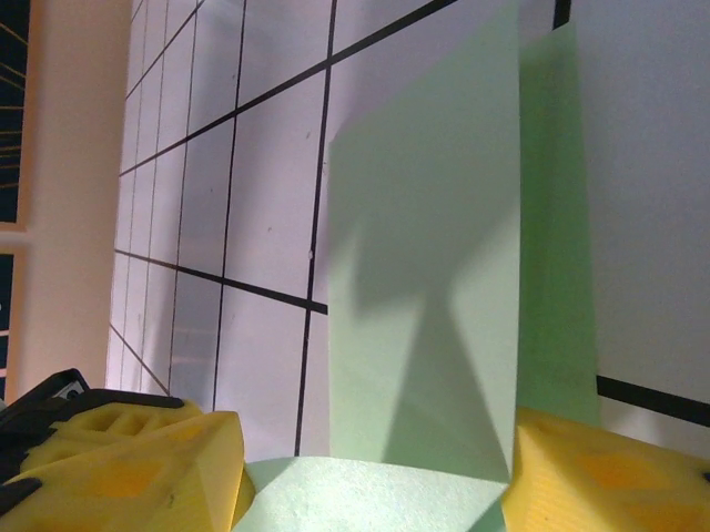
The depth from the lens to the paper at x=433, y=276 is 12 cm.
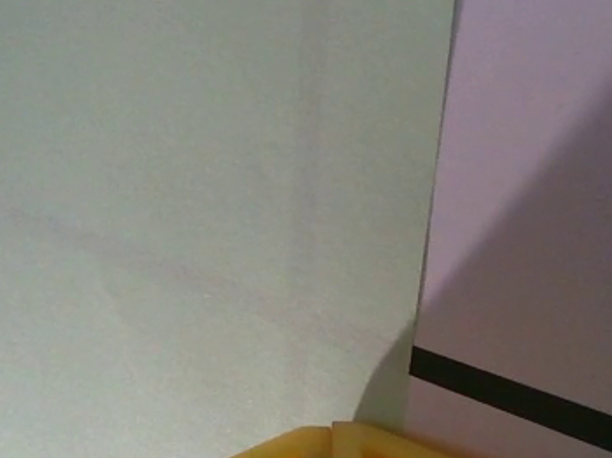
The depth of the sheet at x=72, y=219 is 13 cm.
